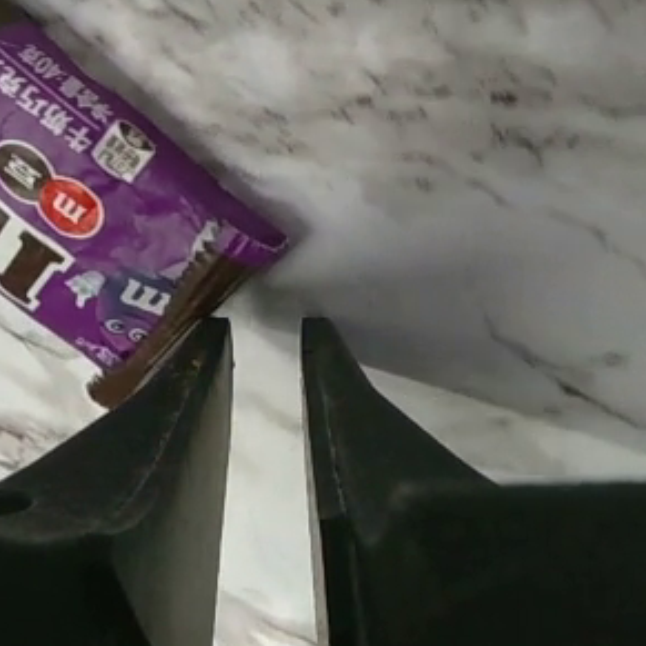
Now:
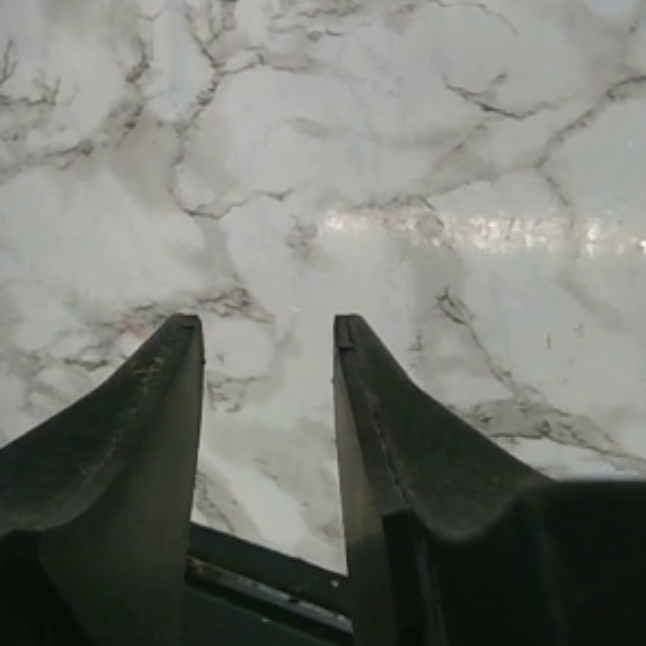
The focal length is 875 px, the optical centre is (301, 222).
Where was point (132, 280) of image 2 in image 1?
out of view
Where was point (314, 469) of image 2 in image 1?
[237, 630]
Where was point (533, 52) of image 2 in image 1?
out of view
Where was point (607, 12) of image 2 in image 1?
out of view
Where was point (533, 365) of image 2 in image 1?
out of view
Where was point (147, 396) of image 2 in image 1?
on the gripper
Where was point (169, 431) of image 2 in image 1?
on the gripper
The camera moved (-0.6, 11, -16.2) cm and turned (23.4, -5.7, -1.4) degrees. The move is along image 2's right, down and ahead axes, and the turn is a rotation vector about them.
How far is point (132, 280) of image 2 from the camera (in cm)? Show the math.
Match in image 1: out of view, so can't triangulate
Depth by eye ≈ 37.6 cm
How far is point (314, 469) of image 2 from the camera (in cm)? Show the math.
Match in image 1: (237, 630)
Lens distortion: small
Without the rotation = (237, 630) rotated by (-23.4, 5.7, 1.4) degrees = (299, 1203)
Shift in y = 1203 - 469 = 734 px
Pixels from centre = 1203 - 222 = 981 px
Depth = (focal length * move down - pixels from centre * move ahead) / shift = (875 * 11 - 981 * (-16.2)) / 734 = (9625 - (-15892.2)) / 734 = 25517.2 / 734 = 34.8 cm
